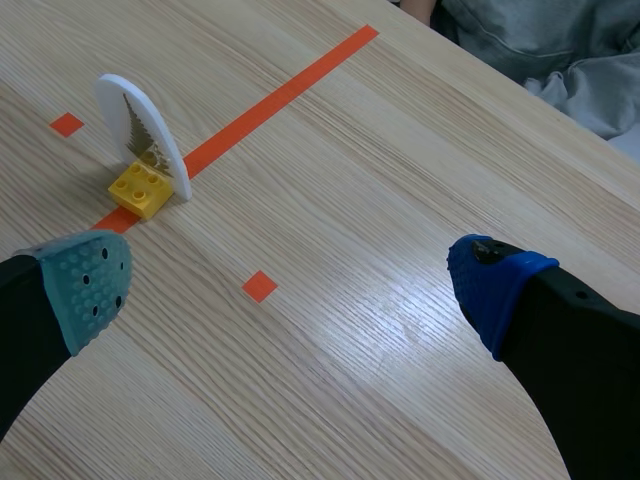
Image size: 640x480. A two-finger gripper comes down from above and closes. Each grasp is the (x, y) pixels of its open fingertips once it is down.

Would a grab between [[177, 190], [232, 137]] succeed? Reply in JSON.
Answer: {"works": false, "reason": "misses"}

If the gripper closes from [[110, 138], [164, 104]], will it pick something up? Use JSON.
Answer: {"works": true}

